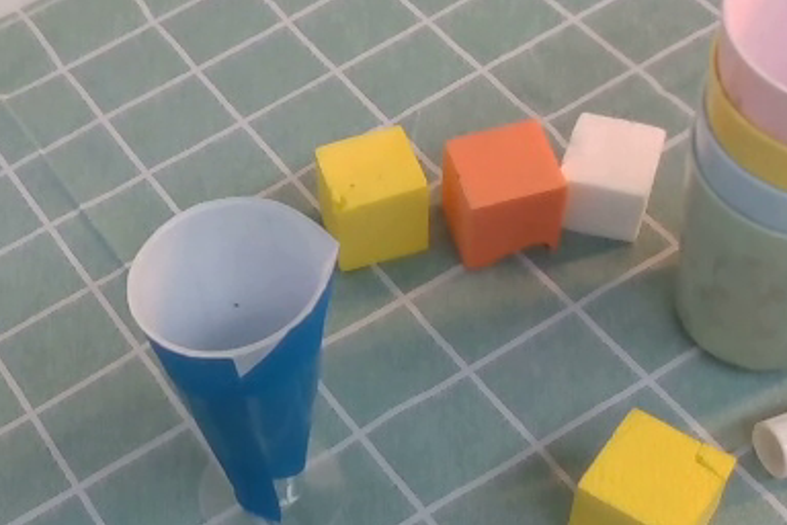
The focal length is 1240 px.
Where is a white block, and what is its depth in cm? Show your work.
Pixel: (613, 173)
Edges: (594, 237), (621, 119)
Span in the image = √((621 - 594)² + (237 - 119)²) = 121 px
Physical span ≈ 4.4 cm
Distance from the camera = focal length · physical span / span in the image = 1240 · 4.4 / 121 = 45.1 cm
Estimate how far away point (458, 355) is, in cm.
46.0
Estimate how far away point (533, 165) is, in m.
0.454
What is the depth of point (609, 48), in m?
0.530
